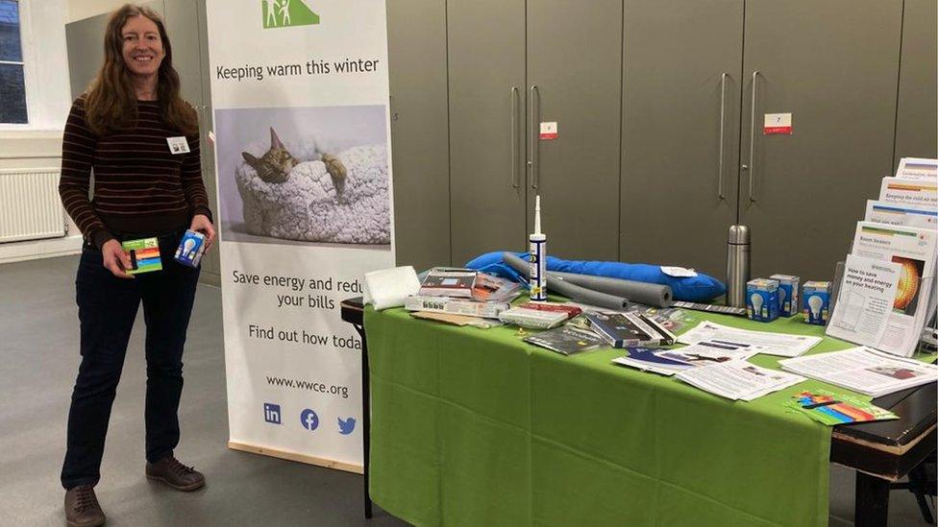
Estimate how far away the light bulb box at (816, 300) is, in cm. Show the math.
Edge pixels: (816, 280), (816, 324)
Real size ≈ 9.9 cm
Size in the image = 324 − 280 = 44 px
Focal length ≈ 770 px
Distance = focal length × real size / size in the image = 770 × 9.9 / 44 = 173.2 cm
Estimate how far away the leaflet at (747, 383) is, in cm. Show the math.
Edge pixels: (675, 374), (800, 383)
Real size ≈ 22.3 cm
Size in the image = √((800 − 675)² + (383 − 374)²) = 125 px
Distance = focal length × real size / size in the image = 770 × 22.3 / 125 = 137.4 cm
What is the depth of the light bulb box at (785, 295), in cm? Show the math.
Edge pixels: (780, 274), (792, 316)
Real size ≈ 10.3 cm
Size in the image = √((792 − 780)² + (316 − 274)²) = 44 px
Distance = focal length × real size / size in the image = 770 × 10.3 / 44 = 180.3 cm
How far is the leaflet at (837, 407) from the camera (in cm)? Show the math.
Edge pixels: (789, 404), (897, 418)
Real size ≈ 17.5 cm
Size in the image = √((897 − 789)² + (418 − 404)²) = 109 px
Distance = focal length × real size / size in the image = 770 × 17.5 / 109 = 123.6 cm
